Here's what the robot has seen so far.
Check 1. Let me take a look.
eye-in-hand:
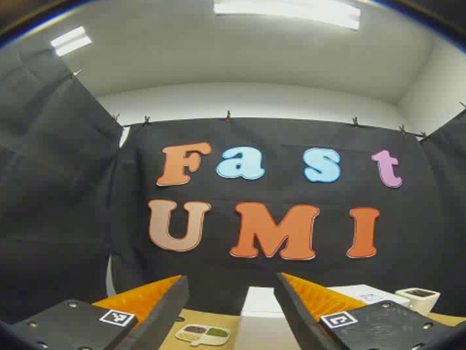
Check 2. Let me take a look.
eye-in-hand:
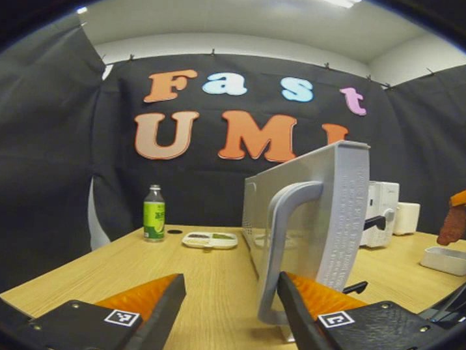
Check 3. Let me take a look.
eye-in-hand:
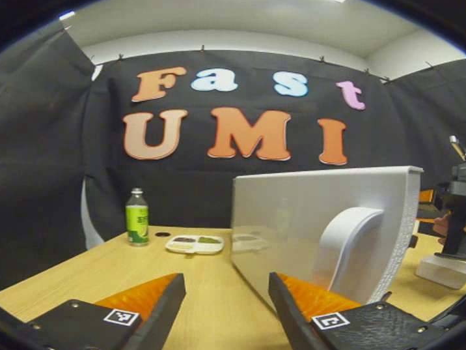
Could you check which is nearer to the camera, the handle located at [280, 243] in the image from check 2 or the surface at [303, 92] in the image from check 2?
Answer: Looks like the handle located at [280, 243] in the image from check 2.
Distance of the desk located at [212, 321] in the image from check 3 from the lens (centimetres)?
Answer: Somewhere near 21.9 cm.
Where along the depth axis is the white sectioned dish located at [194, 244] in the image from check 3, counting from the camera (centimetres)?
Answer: It's 56.2 cm away.
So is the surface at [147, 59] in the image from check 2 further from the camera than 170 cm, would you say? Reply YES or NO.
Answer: NO
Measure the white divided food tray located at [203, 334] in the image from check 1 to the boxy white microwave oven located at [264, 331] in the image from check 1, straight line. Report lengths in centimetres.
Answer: The distance is about 26.5 cm.
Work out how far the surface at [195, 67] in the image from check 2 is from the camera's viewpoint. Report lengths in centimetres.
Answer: It's 97.1 cm away.
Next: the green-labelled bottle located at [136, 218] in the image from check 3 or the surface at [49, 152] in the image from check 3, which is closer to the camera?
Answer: Looks like the green-labelled bottle located at [136, 218] in the image from check 3.
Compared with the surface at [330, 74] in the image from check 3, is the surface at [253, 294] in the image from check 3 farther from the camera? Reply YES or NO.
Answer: NO
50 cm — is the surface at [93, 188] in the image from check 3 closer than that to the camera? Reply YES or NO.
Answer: NO
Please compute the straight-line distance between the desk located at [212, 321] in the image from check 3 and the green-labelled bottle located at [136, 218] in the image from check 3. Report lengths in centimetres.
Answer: The distance is about 41.2 cm.
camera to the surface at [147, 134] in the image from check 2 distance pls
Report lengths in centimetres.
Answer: 92.1 cm or so.
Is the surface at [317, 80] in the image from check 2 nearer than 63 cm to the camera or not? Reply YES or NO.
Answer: NO
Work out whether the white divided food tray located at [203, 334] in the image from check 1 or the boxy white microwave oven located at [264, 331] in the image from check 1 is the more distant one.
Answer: My answer is the white divided food tray.
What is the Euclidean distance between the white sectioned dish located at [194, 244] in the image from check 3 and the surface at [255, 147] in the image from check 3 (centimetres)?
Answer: Around 53.6 cm, point to point.
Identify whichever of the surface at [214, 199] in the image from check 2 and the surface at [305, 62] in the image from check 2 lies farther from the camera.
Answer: My answer is the surface at [305, 62] in the image from check 2.
